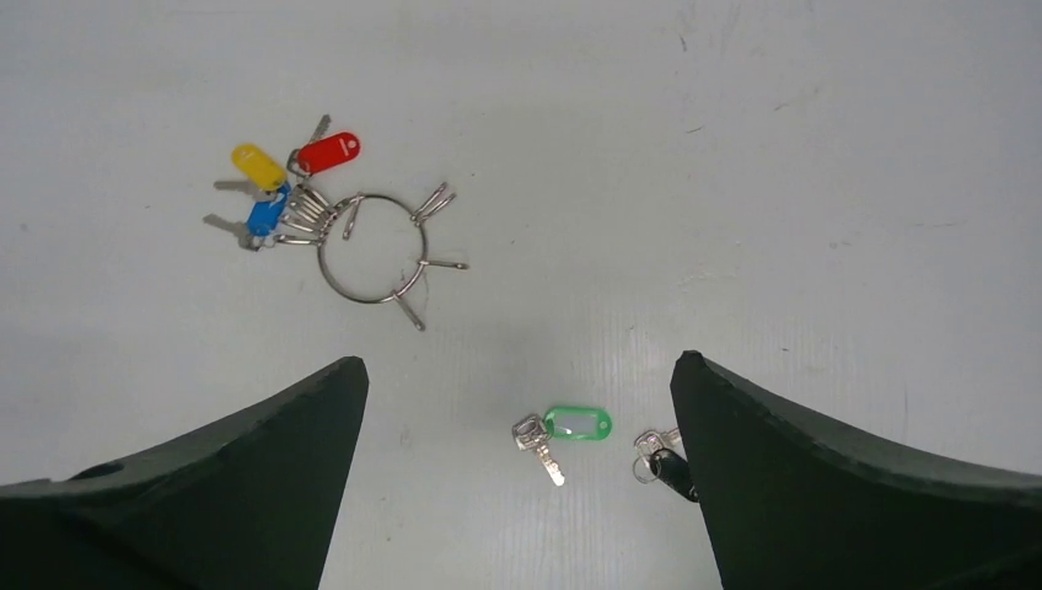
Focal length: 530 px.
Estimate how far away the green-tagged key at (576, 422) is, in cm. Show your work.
True size ≈ 4.8 cm
Edge pixels: (544, 422), (611, 422)
Size in pixels = 611 - 544 = 67 px
Depth = focal length * true size / size in pixels = 530 * 4.8 / 67 = 38.0 cm
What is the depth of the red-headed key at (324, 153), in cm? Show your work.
True size ≈ 4.9 cm
Edge pixels: (297, 164), (358, 141)
Size in pixels = sqrt((358 - 297)^2 + (164 - 141)^2) = 65 px
Depth = focal length * true size / size in pixels = 530 * 4.9 / 65 = 40.0 cm
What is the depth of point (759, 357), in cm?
38.3
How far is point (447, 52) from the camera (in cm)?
41.0
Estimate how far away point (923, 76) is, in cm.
39.3
